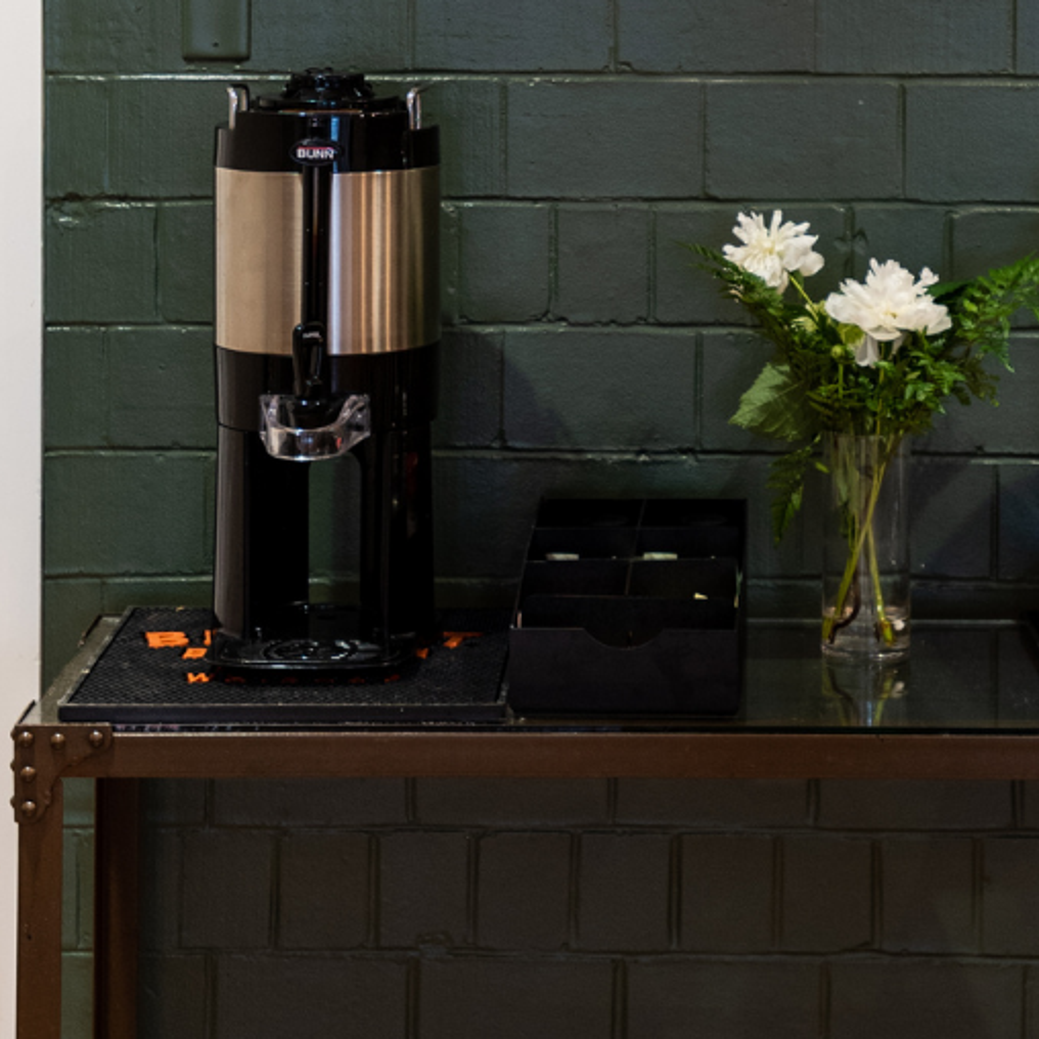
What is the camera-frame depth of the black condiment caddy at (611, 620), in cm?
409.5
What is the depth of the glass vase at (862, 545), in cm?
431.0
